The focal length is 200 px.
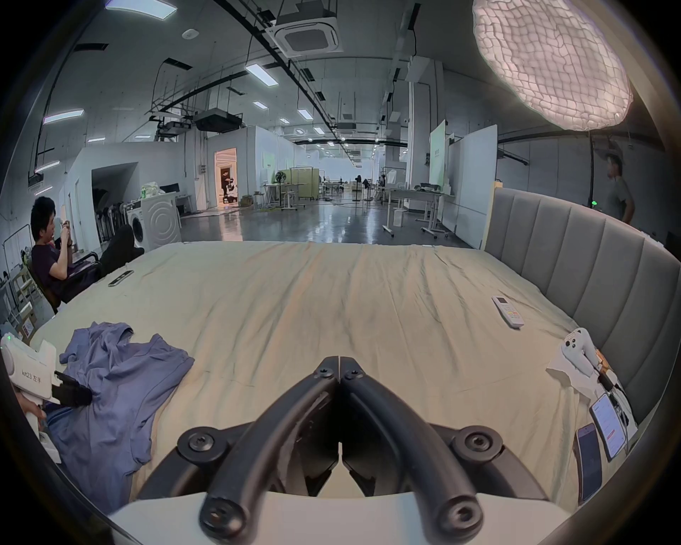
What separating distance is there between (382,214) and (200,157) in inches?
260.59

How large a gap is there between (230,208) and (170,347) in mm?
6972

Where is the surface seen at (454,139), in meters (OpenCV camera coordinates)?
(2.344, -2.743, 3.126)

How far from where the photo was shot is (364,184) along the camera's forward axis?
615.2cm

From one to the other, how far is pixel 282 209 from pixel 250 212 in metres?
0.945

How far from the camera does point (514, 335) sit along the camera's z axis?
349mm

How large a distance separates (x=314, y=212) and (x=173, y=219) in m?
3.420

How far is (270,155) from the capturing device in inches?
245.26

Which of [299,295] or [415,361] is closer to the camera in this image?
[415,361]

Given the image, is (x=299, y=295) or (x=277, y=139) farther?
(x=277, y=139)

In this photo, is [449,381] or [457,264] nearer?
[449,381]

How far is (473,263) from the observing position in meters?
0.749

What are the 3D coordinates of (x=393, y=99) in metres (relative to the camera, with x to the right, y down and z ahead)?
(1.719, -5.642, 4.822)

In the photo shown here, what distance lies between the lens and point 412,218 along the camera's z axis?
4479 mm

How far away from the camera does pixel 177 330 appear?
0.347 m

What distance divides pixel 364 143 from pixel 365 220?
375.9 centimetres

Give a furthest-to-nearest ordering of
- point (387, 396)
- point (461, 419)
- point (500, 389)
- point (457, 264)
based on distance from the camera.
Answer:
point (457, 264)
point (500, 389)
point (461, 419)
point (387, 396)

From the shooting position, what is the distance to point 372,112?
18.673 feet

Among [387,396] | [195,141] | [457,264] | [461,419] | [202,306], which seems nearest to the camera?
[387,396]

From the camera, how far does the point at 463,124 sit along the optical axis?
4804mm

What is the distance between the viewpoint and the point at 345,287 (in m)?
0.565

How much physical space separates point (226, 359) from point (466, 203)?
343.2 centimetres

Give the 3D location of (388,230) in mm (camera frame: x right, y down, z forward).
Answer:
(748, -662, 3052)
